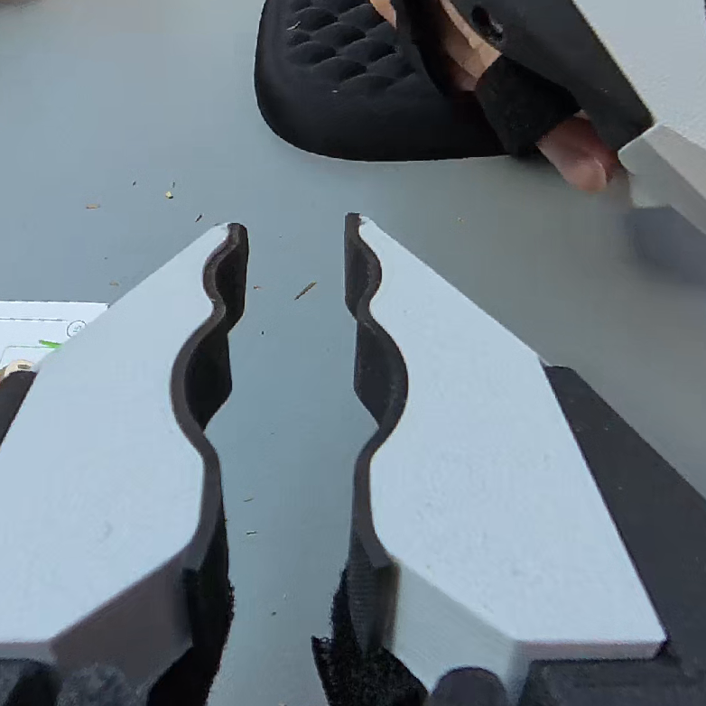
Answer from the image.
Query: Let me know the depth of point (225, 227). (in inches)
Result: ~4.9 in.
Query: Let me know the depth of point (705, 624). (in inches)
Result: ~2.8 in.
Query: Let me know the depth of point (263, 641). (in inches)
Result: ~6.9 in.
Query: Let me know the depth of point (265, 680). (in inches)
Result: ~6.8 in.
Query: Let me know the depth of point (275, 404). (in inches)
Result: ~8.2 in.
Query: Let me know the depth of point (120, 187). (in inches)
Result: ~10.1 in.
